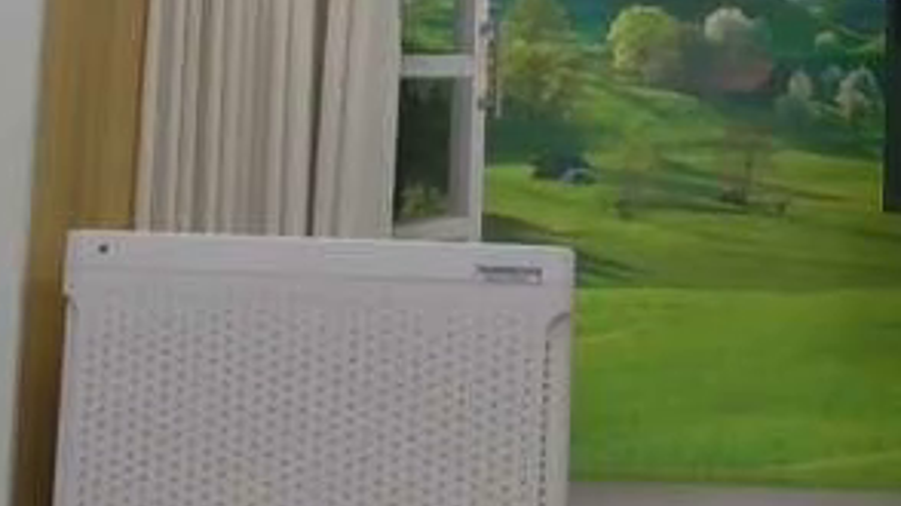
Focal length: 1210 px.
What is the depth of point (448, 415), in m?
1.274
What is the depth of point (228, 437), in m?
1.288
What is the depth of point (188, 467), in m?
1.288
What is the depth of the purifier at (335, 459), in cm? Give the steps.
Physical size ~ 54.2 cm
Opposite edges: (58, 449), (564, 468)
Size in pixels = sqrt((564 - 58)**2 + (468 - 449)**2) = 506 px
Distance from the camera = focal length * physical size / size in pixels = 1210 * 54.2 / 506 = 129.6 cm
